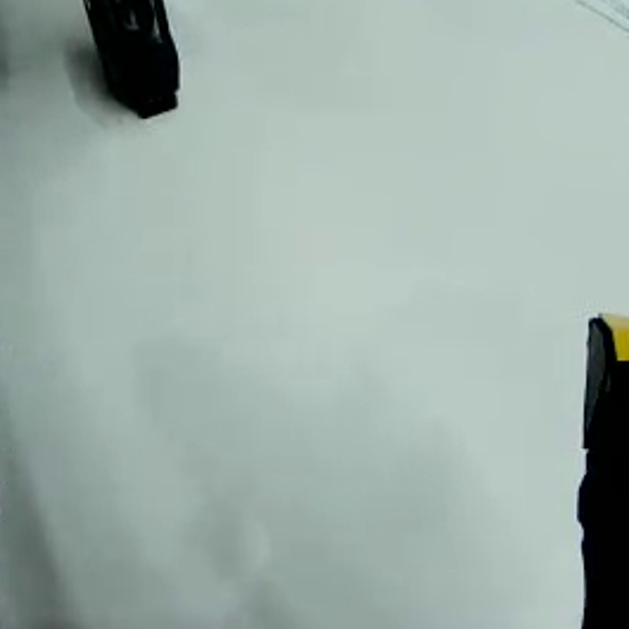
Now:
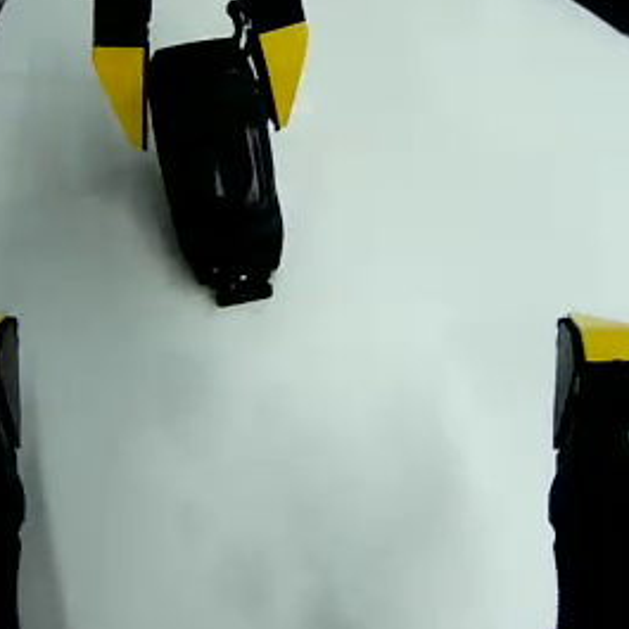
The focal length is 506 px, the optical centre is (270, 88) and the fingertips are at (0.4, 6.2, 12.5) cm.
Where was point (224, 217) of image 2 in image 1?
[138, 53]
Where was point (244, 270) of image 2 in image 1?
[157, 93]
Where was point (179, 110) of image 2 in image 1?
out of view
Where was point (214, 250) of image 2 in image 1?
[132, 78]
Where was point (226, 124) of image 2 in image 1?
out of view
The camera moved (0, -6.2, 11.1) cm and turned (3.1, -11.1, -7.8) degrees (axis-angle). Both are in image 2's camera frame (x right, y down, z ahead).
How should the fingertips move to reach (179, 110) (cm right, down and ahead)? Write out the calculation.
Same point in image 1: out of view, so can't triangulate
Depth: about 18.5 cm
Right of the camera = (x - centre x) * depth / focal length = (179 - 270) * 18.5 / 506 = -3.3 cm
Down from the camera = (y - centre y) * depth / focal length = (110 - 88) * 18.5 / 506 = 0.8 cm
Offset = (right, down, depth) - fingertips = (-3.3, 0.8, 18.5) - (0.4, 6.2, 12.5) = (-3.7, -5.4, 6.0) cm
Is that point where the fingertips would close? no
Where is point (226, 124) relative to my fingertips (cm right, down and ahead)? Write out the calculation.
Same point in image 1: out of view, so can't triangulate
Depth: about 18.3 cm
Right of the camera = (x - centre x) * depth / focal length = (226 - 270) * 18.3 / 506 = -1.6 cm
Down from the camera = (y - centre y) * depth / focal length = (124 - 88) * 18.3 / 506 = 1.3 cm
Offset = (right, down, depth) - fingertips = (-1.6, 1.3, 18.3) - (0.4, 6.2, 12.5) = (-2.0, -4.9, 5.8) cm
Is that point where the fingertips would close? no
